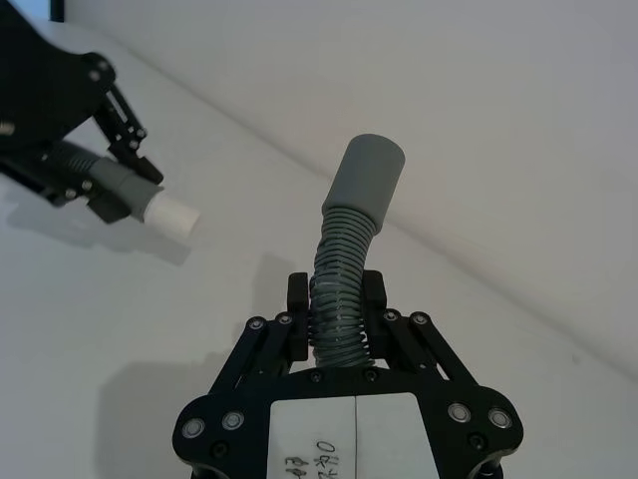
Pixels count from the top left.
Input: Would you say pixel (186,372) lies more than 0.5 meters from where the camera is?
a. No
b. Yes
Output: a
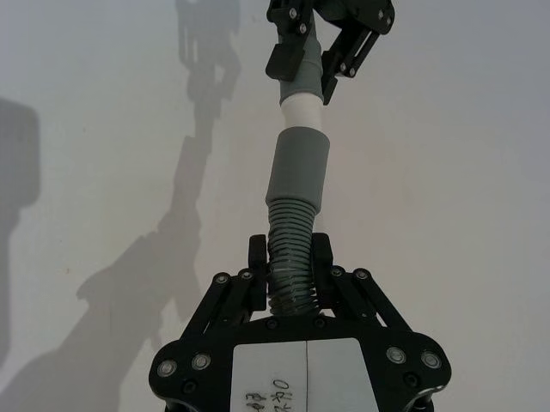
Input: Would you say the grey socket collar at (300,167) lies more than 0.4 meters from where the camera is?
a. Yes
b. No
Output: b
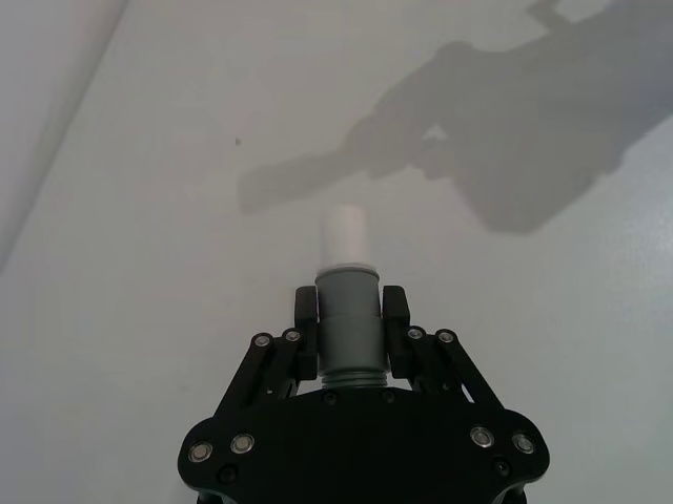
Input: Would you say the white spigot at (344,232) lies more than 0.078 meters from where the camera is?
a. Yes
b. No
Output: a
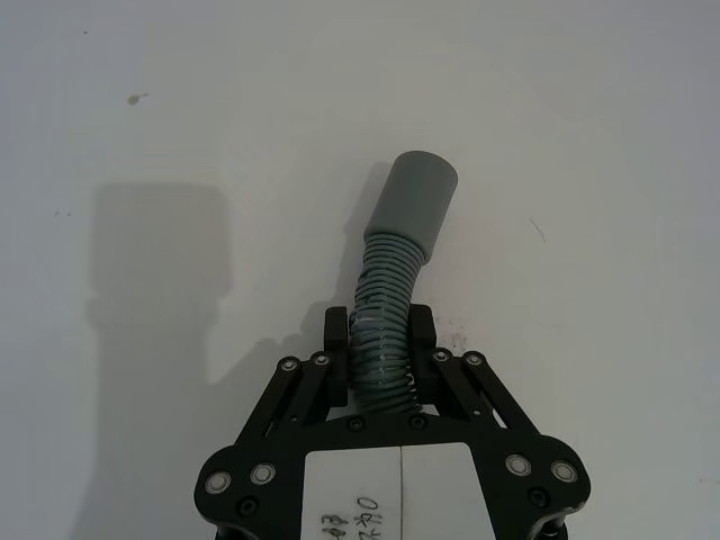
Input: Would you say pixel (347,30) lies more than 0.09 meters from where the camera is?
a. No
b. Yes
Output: b
